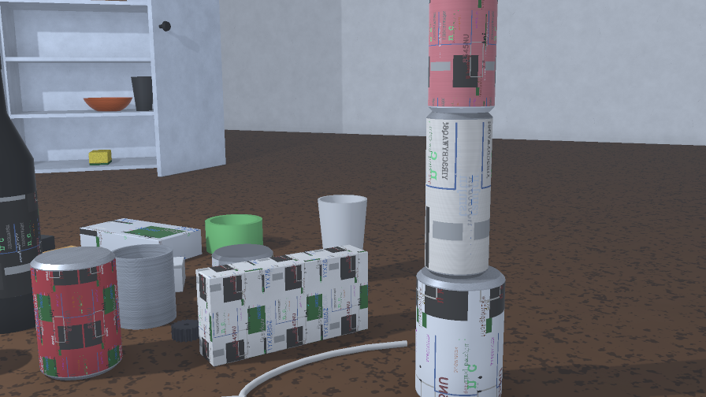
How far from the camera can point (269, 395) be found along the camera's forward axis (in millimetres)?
581

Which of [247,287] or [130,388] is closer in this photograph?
[130,388]

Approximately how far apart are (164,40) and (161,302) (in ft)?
4.23

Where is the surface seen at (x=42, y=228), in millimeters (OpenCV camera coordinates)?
(-582, 55, 1254)

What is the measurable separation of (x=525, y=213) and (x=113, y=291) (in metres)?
0.93

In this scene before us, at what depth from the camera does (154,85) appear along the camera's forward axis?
185.3cm

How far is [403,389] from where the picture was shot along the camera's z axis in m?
0.59

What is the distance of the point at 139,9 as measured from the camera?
2124mm

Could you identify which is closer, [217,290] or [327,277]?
[217,290]

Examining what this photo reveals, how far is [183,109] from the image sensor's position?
6.434 feet

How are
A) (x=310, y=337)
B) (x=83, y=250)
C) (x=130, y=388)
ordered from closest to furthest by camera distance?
1. (x=130, y=388)
2. (x=83, y=250)
3. (x=310, y=337)

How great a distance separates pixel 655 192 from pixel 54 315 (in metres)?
1.40

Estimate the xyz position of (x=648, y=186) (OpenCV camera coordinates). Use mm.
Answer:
(742, -31, 1681)

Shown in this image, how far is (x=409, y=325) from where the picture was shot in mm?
744

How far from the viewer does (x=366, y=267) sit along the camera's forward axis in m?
0.72

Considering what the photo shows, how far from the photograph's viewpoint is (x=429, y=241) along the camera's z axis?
550 mm

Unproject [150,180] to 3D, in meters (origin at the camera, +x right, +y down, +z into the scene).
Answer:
(-0.556, -0.049, 1.836)

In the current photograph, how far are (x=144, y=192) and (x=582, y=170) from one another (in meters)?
1.24

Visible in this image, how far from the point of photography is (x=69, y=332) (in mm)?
602

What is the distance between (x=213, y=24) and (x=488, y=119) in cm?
169.2

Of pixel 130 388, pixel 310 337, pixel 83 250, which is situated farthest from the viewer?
pixel 310 337

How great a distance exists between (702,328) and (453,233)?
0.38 metres
